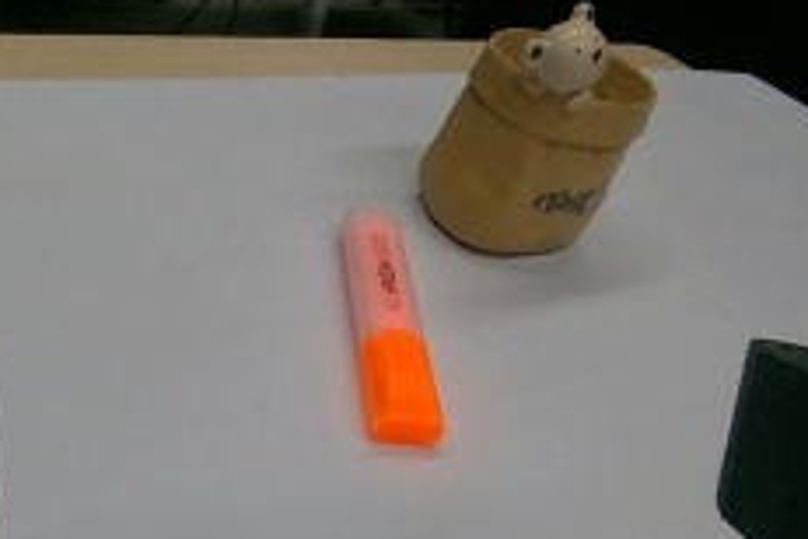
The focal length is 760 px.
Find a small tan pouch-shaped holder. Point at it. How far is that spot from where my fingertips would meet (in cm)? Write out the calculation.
Where the fingertips would meet: at (375, 371), depth ≈ 11.2 cm
Small tan pouch-shaped holder: at (536, 155), depth ≈ 31.0 cm
Ahead = object depth − fingertip depth = 31.0 − 11.2 = 19.8 cm
Right of the fingertips ≈ 8.4 cm
Down from the fingertips ≈ -8.5 cm
Distance = √(ahead² + right² + down²) = √(19.8² + 8.4² + (-8.5)²) = 23.1 cm
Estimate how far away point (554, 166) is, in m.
0.313
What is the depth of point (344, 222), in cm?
32.3
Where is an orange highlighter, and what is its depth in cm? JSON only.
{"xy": [390, 348], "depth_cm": 26.4}
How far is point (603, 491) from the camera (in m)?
0.256
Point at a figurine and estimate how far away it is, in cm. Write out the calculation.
Location: (568, 54)
Edge pixels: (549, 30), (593, 93)
Size in pixels = √((593 − 549)² + (93 − 30)²) = 77 px
Physical size ≈ 2.9 cm
Depth = focal length × physical size / size in pixels = 760 × 2.9 / 77 = 28.6 cm
